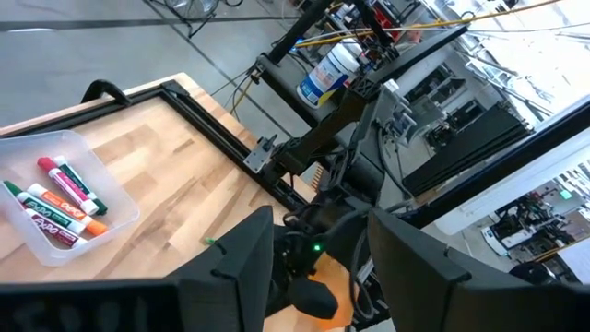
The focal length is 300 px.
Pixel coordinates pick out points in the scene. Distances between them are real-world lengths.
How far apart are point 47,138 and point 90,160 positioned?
6.6cm

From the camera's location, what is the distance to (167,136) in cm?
70.5

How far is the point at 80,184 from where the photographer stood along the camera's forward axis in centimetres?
47.9

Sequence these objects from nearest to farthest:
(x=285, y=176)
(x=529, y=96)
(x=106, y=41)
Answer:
(x=285, y=176) < (x=106, y=41) < (x=529, y=96)

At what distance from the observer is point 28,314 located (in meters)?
0.036

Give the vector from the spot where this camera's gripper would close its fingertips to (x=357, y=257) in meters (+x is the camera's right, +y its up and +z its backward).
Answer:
(0.059, -0.085, -0.238)

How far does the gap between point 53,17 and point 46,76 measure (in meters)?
0.544

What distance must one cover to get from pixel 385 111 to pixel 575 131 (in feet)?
1.372

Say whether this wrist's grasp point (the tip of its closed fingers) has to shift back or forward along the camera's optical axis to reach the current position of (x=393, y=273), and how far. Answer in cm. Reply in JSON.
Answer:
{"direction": "back", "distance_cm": 2.5}

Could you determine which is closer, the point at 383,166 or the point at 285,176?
the point at 383,166

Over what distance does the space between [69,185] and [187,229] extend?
0.209 m

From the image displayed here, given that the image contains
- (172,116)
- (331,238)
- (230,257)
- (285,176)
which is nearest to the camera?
(230,257)

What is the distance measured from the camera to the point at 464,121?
4.492 m

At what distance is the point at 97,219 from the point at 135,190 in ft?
0.313

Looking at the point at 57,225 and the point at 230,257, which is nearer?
the point at 230,257

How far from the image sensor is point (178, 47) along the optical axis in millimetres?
2670

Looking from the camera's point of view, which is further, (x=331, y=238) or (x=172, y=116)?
(x=172, y=116)

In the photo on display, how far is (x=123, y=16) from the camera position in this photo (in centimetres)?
238.4

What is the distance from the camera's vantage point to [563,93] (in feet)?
11.604

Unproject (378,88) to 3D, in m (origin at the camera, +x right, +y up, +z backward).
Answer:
(0.148, 0.148, -0.547)

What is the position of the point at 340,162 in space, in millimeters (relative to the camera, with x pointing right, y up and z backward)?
(62, 8, -434)

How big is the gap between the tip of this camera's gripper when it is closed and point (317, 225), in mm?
301

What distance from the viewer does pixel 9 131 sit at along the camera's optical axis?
1.512 feet

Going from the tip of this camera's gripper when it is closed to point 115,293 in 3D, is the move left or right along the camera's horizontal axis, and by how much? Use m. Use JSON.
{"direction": "left", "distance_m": 0.032}

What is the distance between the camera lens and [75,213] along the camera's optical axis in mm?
448

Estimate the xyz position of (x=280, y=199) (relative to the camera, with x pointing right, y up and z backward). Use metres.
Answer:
(-0.047, -0.086, -0.832)

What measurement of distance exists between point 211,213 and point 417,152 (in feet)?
15.398
